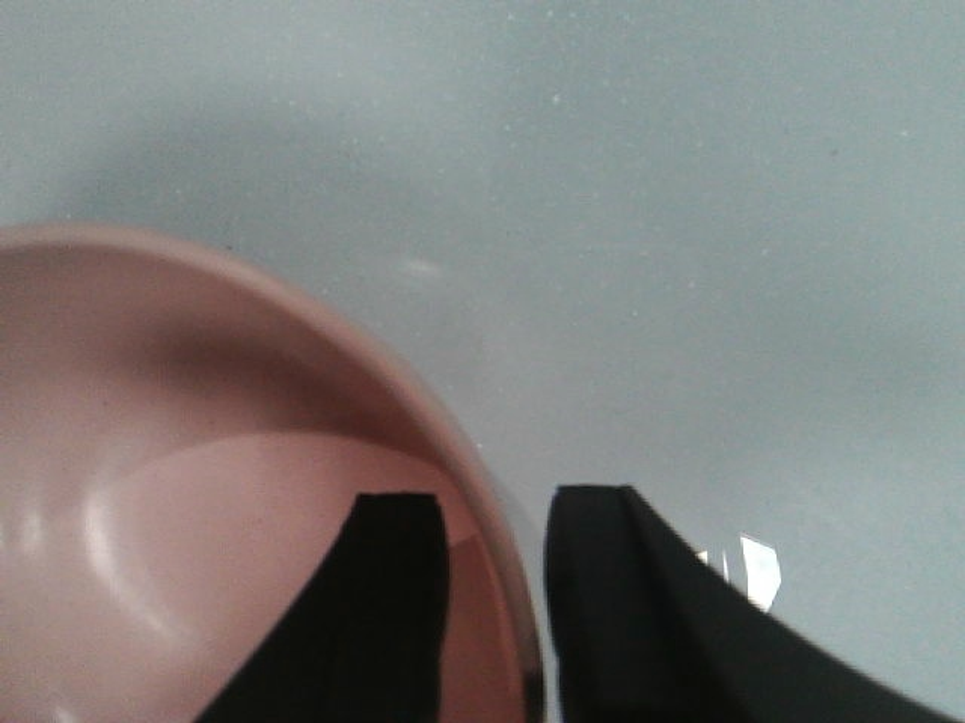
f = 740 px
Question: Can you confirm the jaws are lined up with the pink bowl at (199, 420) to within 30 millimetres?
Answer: no

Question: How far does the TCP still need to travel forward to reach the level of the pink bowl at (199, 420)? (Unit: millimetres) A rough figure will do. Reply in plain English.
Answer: Moving straight along its axis, the tool tip reaches the level of the pink bowl at (199, 420) after 35 millimetres.

